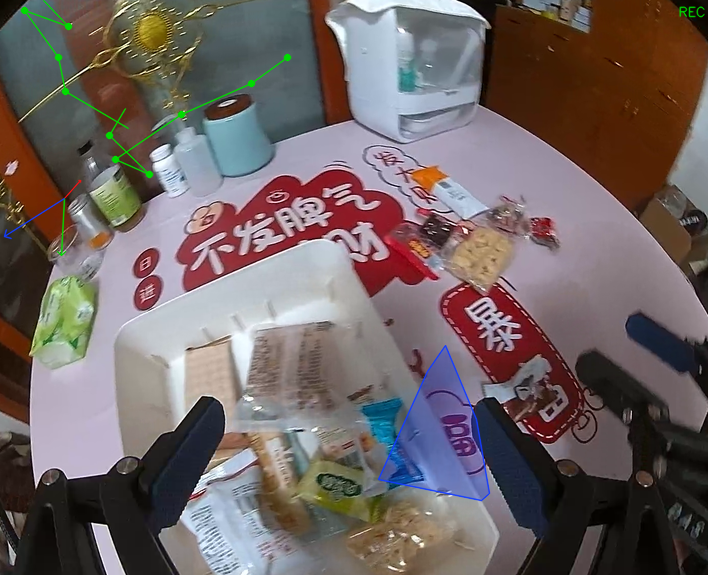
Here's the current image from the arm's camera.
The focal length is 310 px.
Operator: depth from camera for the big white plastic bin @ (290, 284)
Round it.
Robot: 0.32 meters
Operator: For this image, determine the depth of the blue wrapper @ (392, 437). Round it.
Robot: 0.23 meters
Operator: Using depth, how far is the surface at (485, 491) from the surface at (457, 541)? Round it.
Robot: 0.06 meters
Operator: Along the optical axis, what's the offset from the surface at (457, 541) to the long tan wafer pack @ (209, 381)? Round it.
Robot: 0.09 meters
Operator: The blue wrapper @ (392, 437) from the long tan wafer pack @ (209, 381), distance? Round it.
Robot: 0.19 meters
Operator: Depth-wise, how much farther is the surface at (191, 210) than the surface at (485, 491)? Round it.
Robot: 0.26 meters
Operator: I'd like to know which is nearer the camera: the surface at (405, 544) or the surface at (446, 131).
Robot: The surface at (405, 544)
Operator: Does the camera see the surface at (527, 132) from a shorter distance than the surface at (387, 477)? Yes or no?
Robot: No
